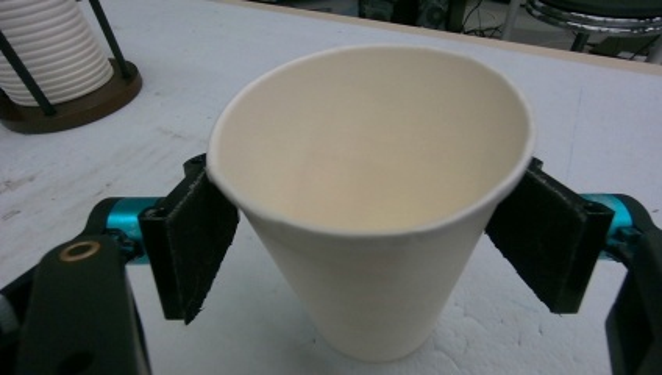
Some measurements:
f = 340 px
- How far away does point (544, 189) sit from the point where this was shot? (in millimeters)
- Roughly 76 mm.
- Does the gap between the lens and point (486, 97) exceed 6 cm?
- yes
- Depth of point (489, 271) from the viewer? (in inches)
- It's roughly 5.9 in from the lens.
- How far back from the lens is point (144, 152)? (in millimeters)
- Approximately 227 mm.
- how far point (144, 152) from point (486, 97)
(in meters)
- Roughly 0.217 m in a straight line.
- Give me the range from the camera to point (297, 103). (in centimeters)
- That's 9.9 cm.
